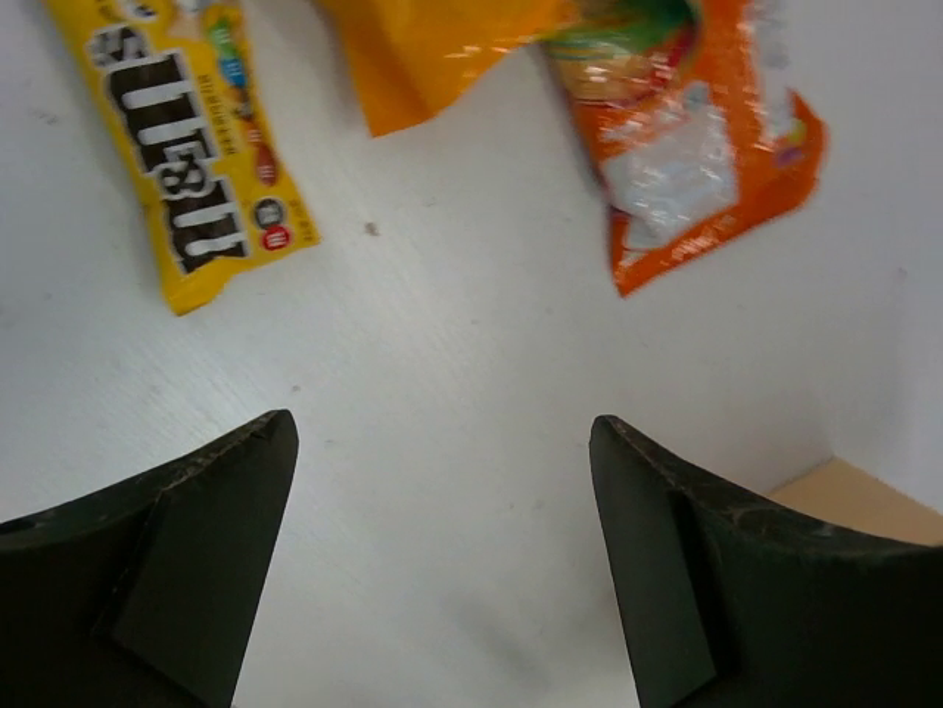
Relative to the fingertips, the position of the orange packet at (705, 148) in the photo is higher.
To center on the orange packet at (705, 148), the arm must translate right.
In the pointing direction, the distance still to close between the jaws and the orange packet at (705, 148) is 16.5 cm.
